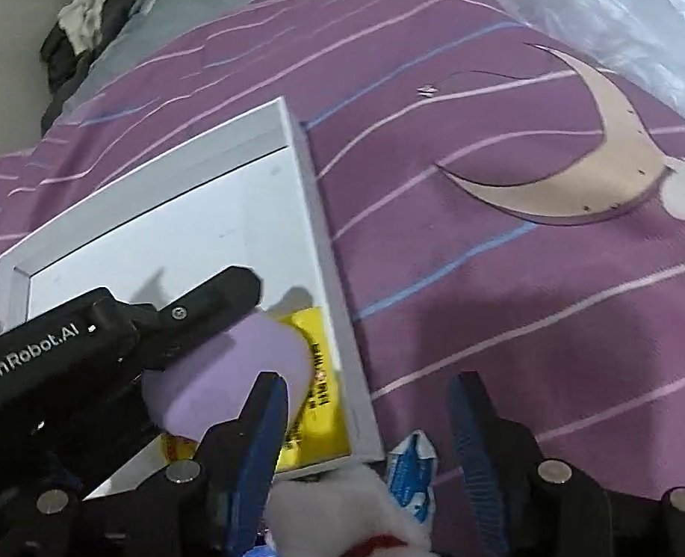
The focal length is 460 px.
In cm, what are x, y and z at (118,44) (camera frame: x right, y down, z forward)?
(-31.8, -32.2, 52.7)

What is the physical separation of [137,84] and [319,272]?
11.44 inches

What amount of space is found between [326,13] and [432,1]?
0.090 m

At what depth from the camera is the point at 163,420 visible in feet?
0.528

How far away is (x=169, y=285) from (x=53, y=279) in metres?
0.130

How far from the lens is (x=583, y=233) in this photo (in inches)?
6.63

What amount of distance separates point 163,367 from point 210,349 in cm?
2.0

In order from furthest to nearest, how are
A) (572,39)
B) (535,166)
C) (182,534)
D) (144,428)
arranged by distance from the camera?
1. (572,39)
2. (535,166)
3. (144,428)
4. (182,534)

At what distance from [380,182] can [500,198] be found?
0.193 ft

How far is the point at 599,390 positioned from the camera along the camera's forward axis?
0.141 m

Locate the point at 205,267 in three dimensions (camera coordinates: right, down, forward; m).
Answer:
(-0.079, -0.006, 0.257)

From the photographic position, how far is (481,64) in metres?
0.215

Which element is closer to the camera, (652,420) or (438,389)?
(652,420)

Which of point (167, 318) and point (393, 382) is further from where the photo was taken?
point (393, 382)

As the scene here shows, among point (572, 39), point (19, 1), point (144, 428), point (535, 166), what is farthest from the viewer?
point (19, 1)

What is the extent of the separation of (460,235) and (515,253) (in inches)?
1.03

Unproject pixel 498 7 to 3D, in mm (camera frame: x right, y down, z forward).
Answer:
(94, -166, 234)

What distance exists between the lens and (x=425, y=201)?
0.663 ft

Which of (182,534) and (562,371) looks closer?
(182,534)

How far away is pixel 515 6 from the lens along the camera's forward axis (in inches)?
9.66

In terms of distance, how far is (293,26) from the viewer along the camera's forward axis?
31.4 cm

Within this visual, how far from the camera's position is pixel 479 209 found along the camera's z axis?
191mm

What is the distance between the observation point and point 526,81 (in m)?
0.204
